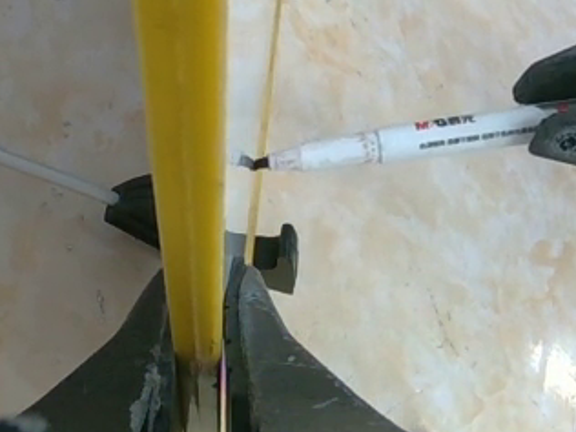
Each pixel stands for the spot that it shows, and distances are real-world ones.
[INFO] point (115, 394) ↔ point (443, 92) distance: 38.7 cm
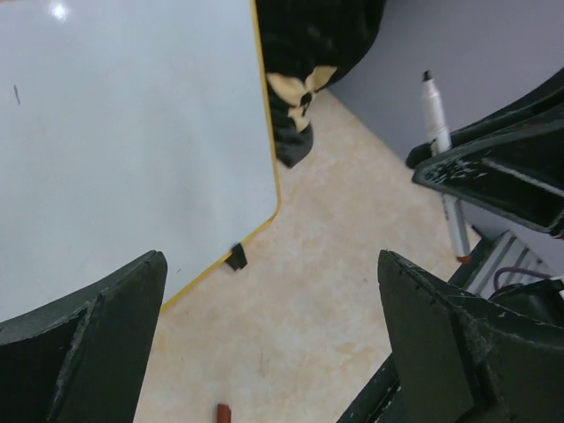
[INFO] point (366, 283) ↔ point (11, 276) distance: 41.1 cm
